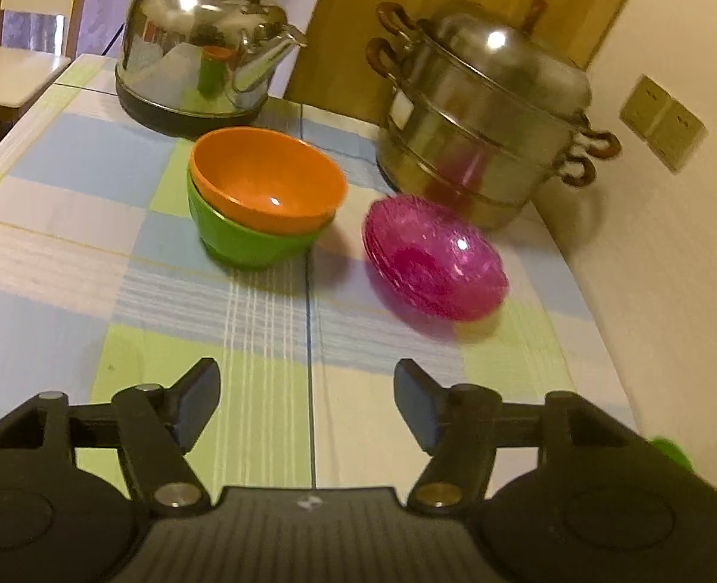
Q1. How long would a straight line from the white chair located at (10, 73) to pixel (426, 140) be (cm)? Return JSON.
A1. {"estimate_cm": 137.1}

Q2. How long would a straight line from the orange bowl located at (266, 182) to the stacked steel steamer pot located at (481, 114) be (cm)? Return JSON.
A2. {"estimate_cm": 27.4}

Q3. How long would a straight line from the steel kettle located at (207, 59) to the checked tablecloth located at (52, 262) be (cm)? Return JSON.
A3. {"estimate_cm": 29.9}

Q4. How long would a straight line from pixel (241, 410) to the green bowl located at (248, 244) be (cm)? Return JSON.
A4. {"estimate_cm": 14.4}

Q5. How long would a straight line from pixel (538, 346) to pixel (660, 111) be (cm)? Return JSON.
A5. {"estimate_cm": 42.9}

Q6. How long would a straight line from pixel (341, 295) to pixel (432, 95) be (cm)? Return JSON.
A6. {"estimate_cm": 28.2}

